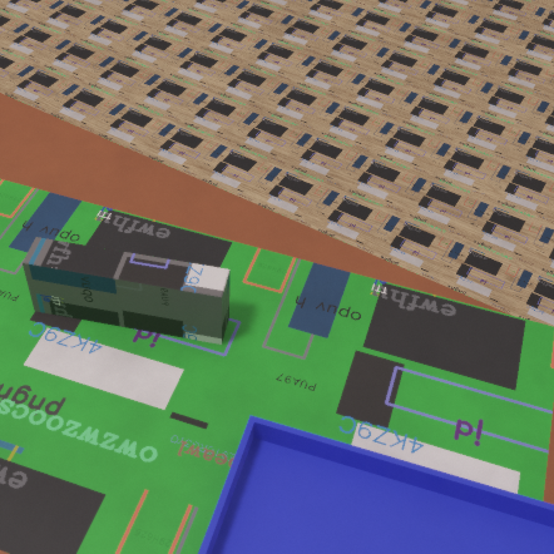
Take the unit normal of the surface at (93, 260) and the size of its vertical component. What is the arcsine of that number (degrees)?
approx. 90 degrees
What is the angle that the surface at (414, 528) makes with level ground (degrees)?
approx. 0 degrees
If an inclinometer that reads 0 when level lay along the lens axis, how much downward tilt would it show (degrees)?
approx. 48 degrees
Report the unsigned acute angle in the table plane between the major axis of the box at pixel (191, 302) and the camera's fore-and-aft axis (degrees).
approx. 83 degrees
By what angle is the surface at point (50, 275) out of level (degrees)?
approx. 90 degrees
